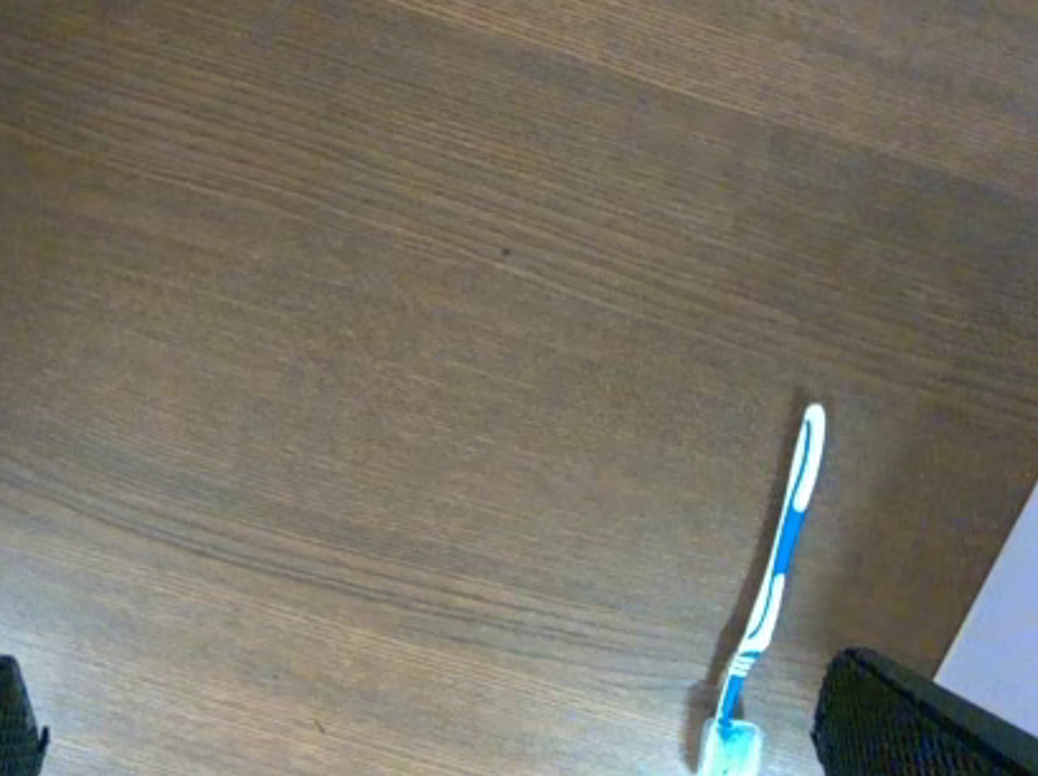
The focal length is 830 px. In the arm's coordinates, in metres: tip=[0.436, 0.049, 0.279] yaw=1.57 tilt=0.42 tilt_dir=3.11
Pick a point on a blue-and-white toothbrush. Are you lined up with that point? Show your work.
Blue-and-white toothbrush: pixel (729, 756)
Going straight down, the gripper lands at: (425, 457)
Error right in the picture: about 0.145 m
Error up in the picture: about -0.142 m
Picture right, in the arm's axes = (cos(yaw), sin(yaw)) = (cos(1.57), sin(1.57)) = (0.001, 1.000)
Picture up, in the arm's axes = (-sin(yaw), cos(yaw)) = (-1.000, 0.001)
Move = error right * picture right + error up * picture up = 0.145 * (0.001, 1.000) + (-0.142) * (-1.000, 0.001) = (0.142, 0.145) m
New position = tip + move = (0.436, 0.049) + (0.142, 0.145) = (0.578, 0.194) m
Length of the move = sqrt(0.142^2 + 0.145^2) = 0.203 m
Lined up (within 0.02 m)? 0.203 >= 0.02, so no
